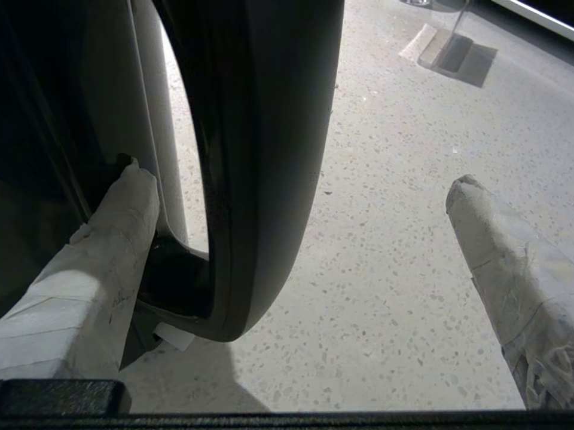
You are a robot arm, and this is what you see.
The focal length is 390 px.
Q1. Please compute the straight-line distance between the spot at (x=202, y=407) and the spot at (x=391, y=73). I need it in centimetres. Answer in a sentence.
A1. The distance from the spot at (x=202, y=407) to the spot at (x=391, y=73) is 37.4cm.

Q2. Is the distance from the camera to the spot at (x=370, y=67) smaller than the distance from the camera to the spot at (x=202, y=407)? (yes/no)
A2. No

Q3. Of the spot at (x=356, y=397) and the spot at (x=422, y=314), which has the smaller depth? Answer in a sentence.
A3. Of the two, the spot at (x=356, y=397) and the spot at (x=422, y=314), the one nearest the camera is the spot at (x=356, y=397).

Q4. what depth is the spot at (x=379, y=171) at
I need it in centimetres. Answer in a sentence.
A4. Relative to the camera, the spot at (x=379, y=171) sits at a depth of 32.5cm.

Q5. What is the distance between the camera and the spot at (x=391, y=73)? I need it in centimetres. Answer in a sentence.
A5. In camera coordinates, the spot at (x=391, y=73) has a depth of 42.3cm.

